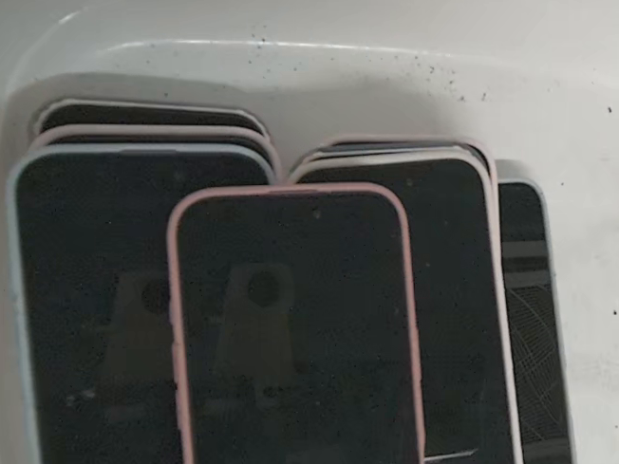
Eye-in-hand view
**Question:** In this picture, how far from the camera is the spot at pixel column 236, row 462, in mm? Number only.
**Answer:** 204

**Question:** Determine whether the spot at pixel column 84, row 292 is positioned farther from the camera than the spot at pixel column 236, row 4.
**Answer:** no

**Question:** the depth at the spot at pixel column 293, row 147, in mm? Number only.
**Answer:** 271

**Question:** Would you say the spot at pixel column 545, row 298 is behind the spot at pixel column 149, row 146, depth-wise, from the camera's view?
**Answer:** yes

